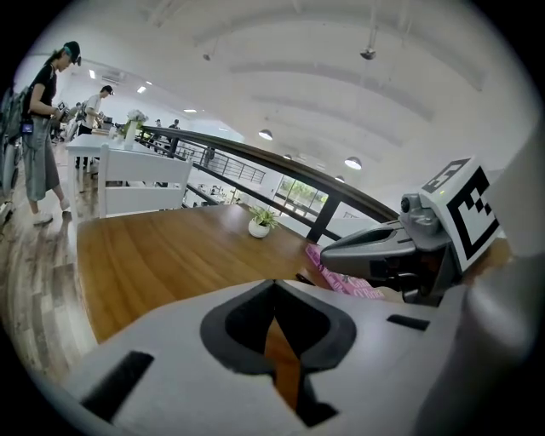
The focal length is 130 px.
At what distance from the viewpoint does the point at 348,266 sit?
113mm

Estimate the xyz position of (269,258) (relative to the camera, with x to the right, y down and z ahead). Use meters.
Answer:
(-0.005, 0.101, 0.298)

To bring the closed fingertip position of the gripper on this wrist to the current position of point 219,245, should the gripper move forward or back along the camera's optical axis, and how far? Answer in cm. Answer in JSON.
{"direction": "forward", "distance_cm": 15.3}

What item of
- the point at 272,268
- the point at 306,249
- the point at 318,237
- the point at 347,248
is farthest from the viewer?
the point at 318,237

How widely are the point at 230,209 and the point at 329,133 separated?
4.877 m

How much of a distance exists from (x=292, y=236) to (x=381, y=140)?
14.788ft

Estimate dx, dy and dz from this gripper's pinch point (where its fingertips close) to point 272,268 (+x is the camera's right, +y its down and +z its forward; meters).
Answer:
(-0.006, 0.061, 0.159)

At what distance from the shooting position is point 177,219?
0.273 metres

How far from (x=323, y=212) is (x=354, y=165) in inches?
143.93

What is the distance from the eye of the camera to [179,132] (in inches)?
33.63

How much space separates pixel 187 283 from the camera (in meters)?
0.151

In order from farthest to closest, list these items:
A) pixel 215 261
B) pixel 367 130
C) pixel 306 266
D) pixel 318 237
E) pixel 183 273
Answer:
pixel 367 130, pixel 318 237, pixel 306 266, pixel 215 261, pixel 183 273

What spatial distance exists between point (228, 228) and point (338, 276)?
31.7 cm

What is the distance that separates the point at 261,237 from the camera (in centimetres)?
36.3

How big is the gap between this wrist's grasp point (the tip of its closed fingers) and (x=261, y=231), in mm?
243

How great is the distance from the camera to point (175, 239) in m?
0.215

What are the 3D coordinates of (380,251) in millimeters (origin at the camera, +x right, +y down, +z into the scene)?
(97, 32, 93)

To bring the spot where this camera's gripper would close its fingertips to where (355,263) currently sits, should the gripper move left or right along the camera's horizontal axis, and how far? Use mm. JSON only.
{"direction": "right", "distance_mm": 73}

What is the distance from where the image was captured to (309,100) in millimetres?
2805

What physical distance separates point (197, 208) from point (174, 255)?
0.218 m

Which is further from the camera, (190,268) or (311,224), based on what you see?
(311,224)

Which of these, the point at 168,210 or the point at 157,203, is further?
the point at 157,203

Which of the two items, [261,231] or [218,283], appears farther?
[261,231]

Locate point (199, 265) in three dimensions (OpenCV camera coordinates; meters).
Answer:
(-0.122, 0.082, 0.192)

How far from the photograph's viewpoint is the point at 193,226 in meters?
0.281

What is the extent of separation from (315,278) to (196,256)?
273 mm

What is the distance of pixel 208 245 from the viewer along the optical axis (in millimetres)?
246
